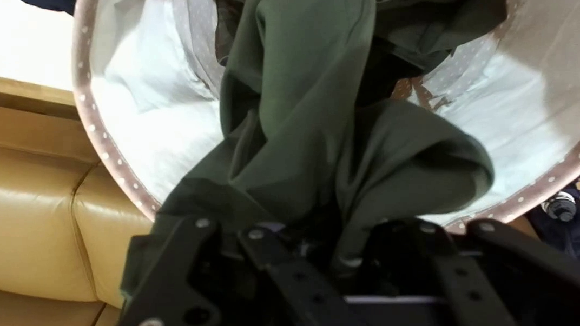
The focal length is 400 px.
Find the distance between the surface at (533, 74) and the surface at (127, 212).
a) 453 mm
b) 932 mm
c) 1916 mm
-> b)
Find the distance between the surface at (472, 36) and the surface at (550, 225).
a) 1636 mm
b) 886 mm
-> b)
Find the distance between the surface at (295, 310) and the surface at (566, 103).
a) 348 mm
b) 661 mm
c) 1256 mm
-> a)
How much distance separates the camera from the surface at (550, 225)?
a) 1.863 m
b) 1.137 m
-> b)
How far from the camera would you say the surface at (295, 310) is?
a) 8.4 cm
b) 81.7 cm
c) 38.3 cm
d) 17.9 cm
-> a)
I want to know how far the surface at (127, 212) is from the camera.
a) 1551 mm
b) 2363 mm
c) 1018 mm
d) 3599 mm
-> c)
